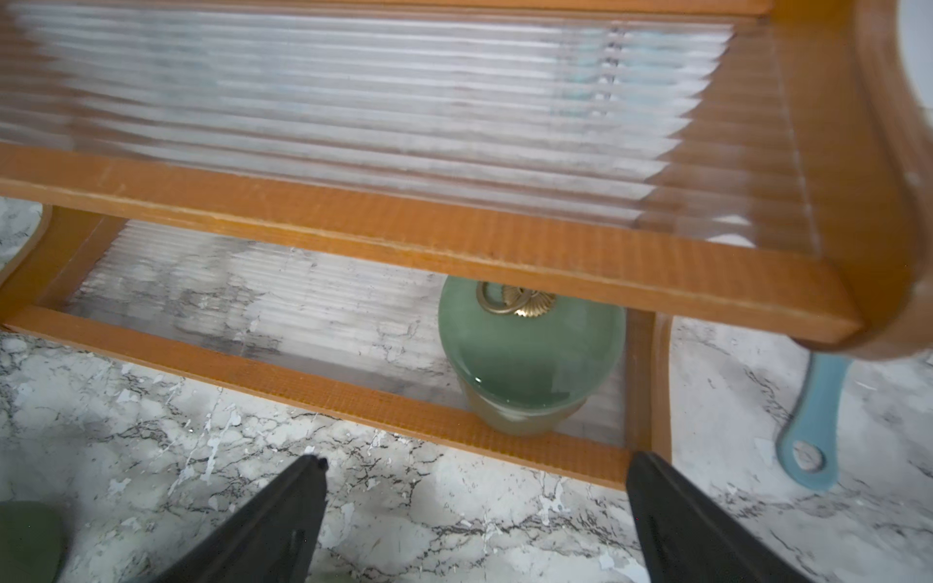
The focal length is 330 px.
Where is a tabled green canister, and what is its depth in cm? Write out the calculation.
Pixel: (532, 347)
Edge pixels: (443, 347), (606, 377)
Span in pixels = sqrt((606 - 443)**2 + (377 - 347)**2) = 166 px
Real span ~ 6.4 cm
Depth = focal length * real span / span in pixels = 330 * 6.4 / 166 = 12.7 cm
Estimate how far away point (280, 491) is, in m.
0.081
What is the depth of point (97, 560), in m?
0.204
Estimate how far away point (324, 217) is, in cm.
10.0
